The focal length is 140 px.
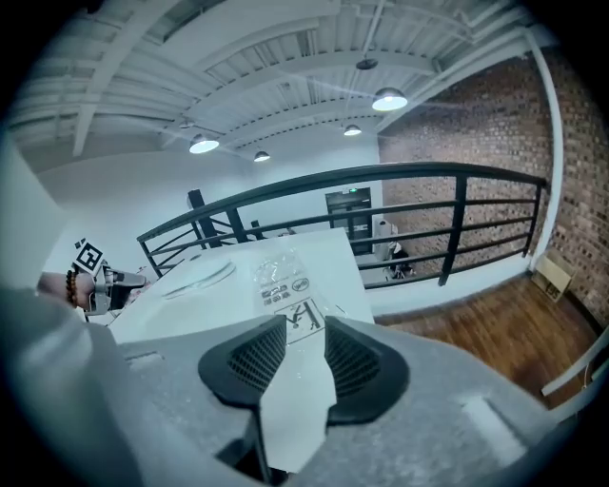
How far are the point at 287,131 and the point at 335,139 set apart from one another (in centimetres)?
191.1

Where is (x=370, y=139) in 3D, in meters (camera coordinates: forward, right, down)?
(4.801, 2.665, -4.282)

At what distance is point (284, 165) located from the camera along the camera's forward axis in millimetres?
5476

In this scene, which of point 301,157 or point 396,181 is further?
point 301,157

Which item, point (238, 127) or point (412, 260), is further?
point (238, 127)

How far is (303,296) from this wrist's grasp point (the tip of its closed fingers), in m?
0.180

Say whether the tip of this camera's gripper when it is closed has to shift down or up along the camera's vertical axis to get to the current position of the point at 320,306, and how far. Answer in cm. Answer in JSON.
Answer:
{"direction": "down", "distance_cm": 5.9}

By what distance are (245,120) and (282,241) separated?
455.7 centimetres

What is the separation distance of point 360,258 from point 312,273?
700.1 centimetres

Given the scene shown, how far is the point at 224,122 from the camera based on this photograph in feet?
9.125

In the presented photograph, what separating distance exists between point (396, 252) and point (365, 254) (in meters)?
2.343

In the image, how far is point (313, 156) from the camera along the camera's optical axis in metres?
5.277

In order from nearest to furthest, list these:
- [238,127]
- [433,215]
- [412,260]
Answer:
[412,260], [433,215], [238,127]

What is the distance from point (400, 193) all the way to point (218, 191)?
5982 mm

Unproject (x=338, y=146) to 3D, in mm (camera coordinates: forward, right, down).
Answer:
(5052, 1327, -3909)

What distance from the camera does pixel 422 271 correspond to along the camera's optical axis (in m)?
3.463

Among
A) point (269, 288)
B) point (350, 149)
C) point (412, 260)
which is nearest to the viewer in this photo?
point (269, 288)

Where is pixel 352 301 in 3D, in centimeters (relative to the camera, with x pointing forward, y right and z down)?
(23.9, 8.4, 10.3)

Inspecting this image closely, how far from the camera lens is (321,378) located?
13.8 cm

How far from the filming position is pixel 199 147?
185.2 cm

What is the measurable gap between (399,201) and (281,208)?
15.526 feet

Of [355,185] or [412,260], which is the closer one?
[412,260]

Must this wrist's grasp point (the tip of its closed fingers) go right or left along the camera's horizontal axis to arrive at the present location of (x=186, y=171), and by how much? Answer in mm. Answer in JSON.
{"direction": "left", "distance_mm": 3043}

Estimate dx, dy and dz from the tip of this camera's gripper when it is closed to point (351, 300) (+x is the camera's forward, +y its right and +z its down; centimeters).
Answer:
(13.6, 9.0, 4.7)

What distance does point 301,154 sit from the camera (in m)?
5.260

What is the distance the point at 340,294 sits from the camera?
0.262 metres

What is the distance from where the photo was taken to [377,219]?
20.477 ft
